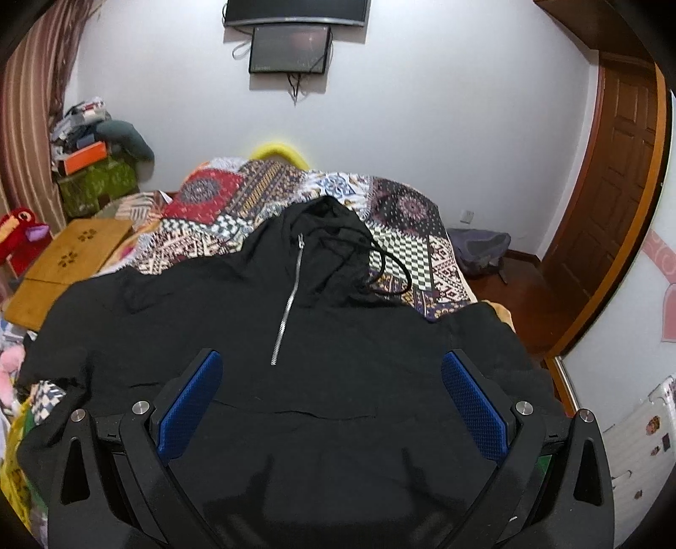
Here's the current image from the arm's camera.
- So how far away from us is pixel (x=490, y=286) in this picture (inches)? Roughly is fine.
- About 53 in from the camera.
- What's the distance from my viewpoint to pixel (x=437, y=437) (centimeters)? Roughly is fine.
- The depth is 20 cm.
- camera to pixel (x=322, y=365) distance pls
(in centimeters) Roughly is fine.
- It's roughly 30 cm from the lens.
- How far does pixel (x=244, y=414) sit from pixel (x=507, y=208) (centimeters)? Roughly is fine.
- Straight line: 189 cm.
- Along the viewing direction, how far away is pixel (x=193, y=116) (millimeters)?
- The camera is 1135 mm from pixel (x=193, y=116).
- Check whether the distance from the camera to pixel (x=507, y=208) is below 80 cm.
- no
